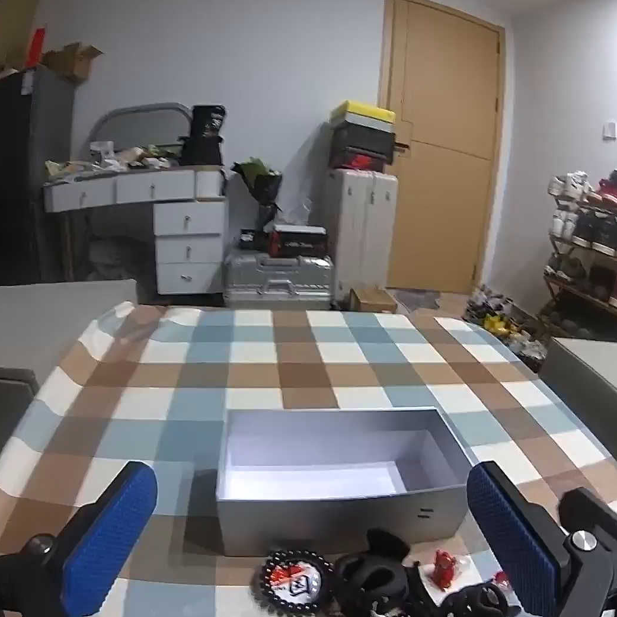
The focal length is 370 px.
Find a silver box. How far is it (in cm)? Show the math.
Location: (259, 279)
Endpoints: (224, 279), (331, 283)
Size in the image = √((331 - 224)² + (283 - 279)²) = 107 px
Physical size ≈ 46.3 cm
Depth = focal length · physical size / size in the image = 370 · 46.3 / 107 = 160.1 cm
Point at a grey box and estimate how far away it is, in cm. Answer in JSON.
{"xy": [302, 477], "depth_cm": 30.8}
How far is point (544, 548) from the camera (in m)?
0.06
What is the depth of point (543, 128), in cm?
158.2
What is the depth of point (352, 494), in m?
0.29
